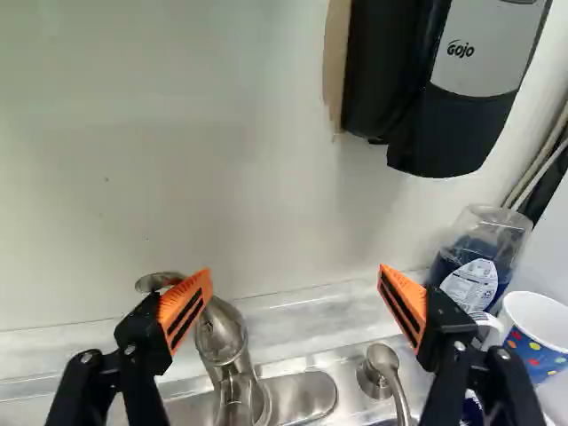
The surface at (192,287) and the surface at (145,145) differ in depth, and the closer of them is the surface at (192,287).
distance from the surface at (192,287) to the soap dispenser @ (453,133) is roughly 8.6 inches
The image puts the faucet @ (223,341) at a depth of 7.5 inches.
distance from the faucet @ (223,341) to the surface at (242,365) is roughly 1.7 inches
The distance between the lens and the surface at (337,309) is 13.9 inches.
